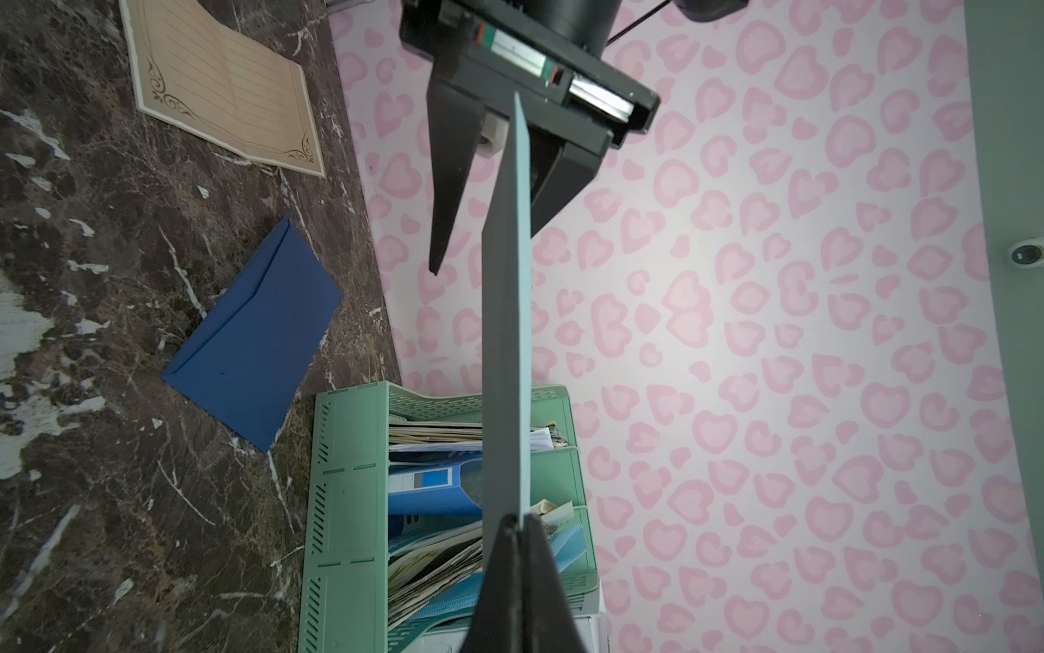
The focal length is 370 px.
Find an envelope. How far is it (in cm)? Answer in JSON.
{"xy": [237, 368], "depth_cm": 32.8}
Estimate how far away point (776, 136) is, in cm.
57.5
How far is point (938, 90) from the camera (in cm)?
54.7
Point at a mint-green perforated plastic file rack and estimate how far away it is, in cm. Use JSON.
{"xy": [346, 538], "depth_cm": 36.2}
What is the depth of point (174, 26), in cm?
32.2
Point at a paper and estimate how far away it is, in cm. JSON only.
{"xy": [215, 85], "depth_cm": 35.4}
